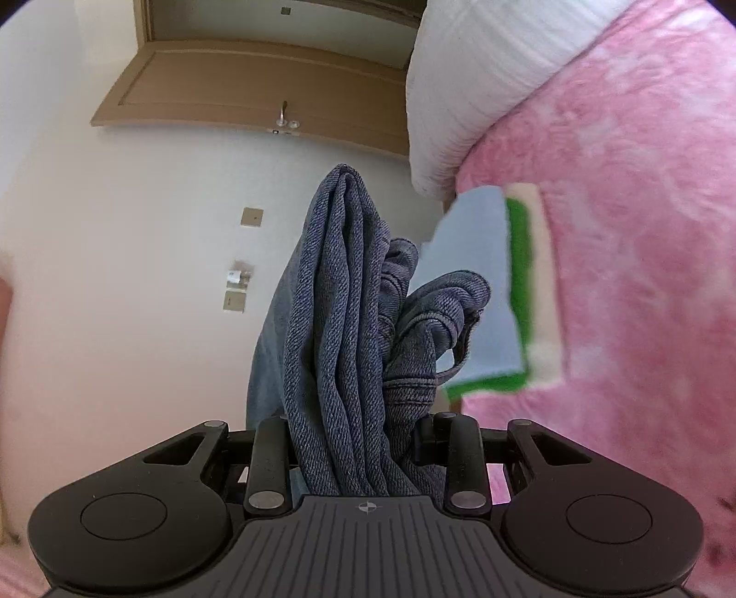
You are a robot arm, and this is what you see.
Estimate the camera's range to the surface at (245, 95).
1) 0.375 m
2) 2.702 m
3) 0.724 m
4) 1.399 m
4)
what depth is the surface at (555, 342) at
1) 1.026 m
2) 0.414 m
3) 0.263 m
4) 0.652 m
2)
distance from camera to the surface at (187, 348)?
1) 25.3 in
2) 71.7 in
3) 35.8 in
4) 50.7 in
4)
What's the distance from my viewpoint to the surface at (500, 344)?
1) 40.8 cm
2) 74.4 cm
1)
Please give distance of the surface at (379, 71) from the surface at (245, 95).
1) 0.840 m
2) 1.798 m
1)
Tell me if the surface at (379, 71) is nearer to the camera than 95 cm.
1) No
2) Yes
1)
